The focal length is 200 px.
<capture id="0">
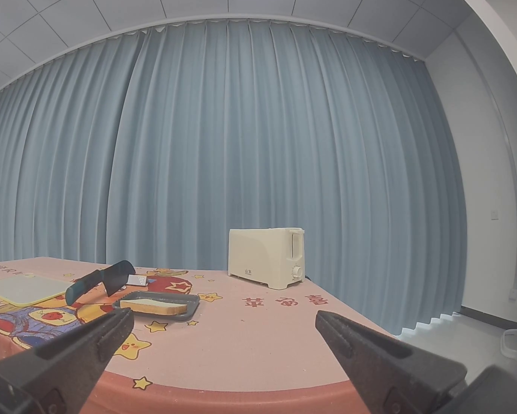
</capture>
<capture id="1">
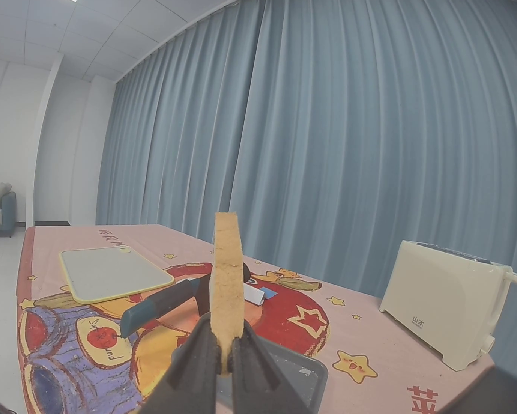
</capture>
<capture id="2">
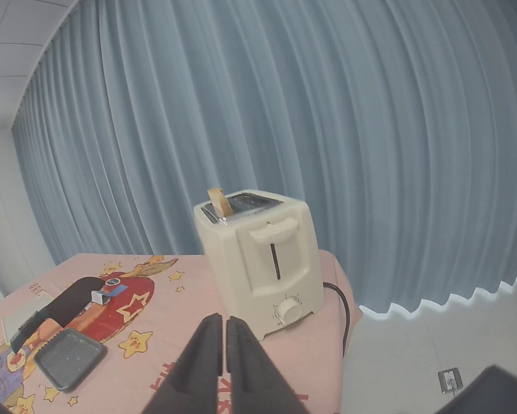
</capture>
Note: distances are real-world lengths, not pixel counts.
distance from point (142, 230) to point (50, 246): 266.7 cm
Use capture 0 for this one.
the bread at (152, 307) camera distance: 25.6 cm
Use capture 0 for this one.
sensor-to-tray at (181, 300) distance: 35.8 cm
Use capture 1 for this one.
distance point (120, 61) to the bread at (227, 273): 375.2 cm
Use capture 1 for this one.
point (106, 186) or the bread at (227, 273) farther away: point (106, 186)
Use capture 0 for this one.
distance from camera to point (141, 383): 12.6 cm
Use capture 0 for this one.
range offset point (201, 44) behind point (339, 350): 126.4 cm
